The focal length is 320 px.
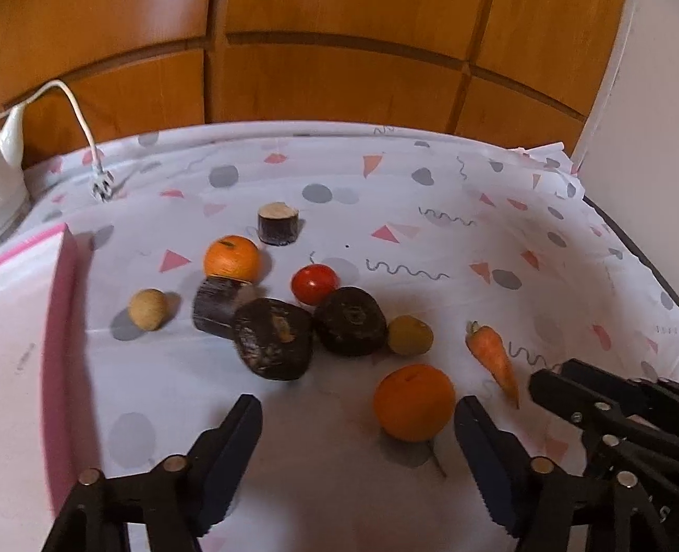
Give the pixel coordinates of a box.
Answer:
(4, 355)

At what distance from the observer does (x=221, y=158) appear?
357mm

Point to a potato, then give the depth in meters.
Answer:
(149, 308), 0.170 meters

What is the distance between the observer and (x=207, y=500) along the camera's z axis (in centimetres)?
5.9

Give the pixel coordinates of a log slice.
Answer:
(278,222)

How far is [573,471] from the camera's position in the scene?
0.13 meters

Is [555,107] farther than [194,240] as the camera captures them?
Yes

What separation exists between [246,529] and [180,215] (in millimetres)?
258

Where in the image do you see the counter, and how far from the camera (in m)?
[464,240], 0.306 m

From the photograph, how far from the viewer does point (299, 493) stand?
12.3cm

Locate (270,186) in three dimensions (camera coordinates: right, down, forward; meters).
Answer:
(-0.072, -0.094, 0.322)

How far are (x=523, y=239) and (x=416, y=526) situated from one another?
32.7cm

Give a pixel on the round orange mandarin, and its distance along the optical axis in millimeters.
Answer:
[413, 401], 136 millimeters

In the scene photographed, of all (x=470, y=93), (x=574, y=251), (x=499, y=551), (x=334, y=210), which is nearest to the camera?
(x=499, y=551)

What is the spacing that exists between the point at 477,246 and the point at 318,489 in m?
0.27

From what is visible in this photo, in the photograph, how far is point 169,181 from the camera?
0.29m

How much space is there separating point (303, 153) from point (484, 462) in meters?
0.38

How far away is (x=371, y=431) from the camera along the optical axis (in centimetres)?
15.2

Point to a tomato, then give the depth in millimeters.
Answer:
(314,284), 205 millimeters

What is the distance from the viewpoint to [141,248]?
23.2 cm

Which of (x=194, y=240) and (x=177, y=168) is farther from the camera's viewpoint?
(x=177, y=168)

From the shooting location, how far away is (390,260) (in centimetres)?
26.6

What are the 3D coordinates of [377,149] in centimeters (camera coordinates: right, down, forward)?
(5.3, -18.3, 43.4)
